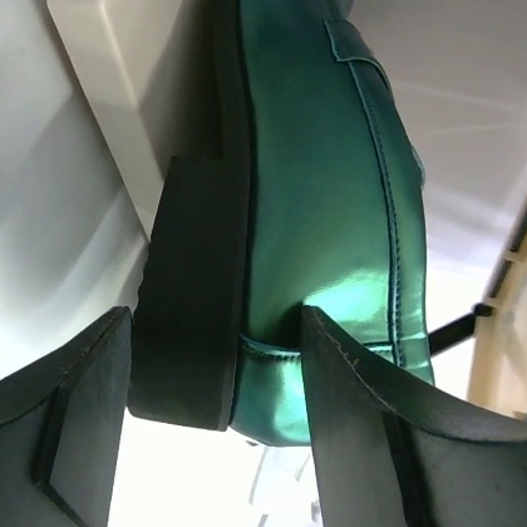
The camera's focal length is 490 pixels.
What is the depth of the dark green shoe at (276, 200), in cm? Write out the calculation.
Physical span ≈ 8.4 cm
Edge pixels: (162, 200), (420, 200)
Span in the image = 420 − 162 = 258 px
Depth = focal length × physical span / span in the image = 490 × 8.4 / 258 = 16.0 cm
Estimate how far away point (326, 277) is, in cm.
15.0
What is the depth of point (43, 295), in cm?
20.5
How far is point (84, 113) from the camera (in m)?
0.20
